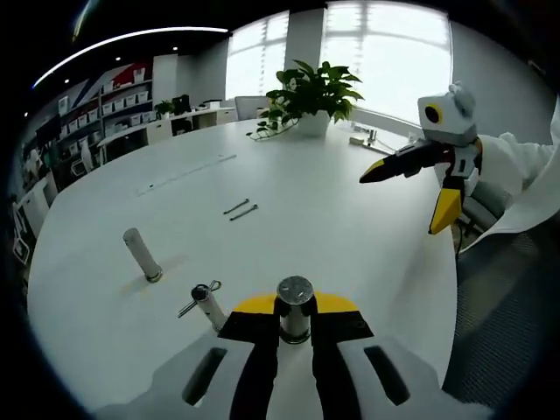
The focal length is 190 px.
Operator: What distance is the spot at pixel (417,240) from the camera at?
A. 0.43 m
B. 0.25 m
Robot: B
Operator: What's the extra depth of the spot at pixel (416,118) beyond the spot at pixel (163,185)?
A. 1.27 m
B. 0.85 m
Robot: A
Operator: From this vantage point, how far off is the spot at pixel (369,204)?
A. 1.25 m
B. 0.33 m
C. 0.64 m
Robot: B
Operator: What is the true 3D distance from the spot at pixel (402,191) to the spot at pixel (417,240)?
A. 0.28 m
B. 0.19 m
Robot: B
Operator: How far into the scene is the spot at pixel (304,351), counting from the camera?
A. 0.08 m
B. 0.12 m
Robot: B
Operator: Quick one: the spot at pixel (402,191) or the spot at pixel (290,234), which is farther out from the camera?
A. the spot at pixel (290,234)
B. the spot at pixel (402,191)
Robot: B
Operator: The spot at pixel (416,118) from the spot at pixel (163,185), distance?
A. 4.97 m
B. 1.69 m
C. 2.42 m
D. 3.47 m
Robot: C
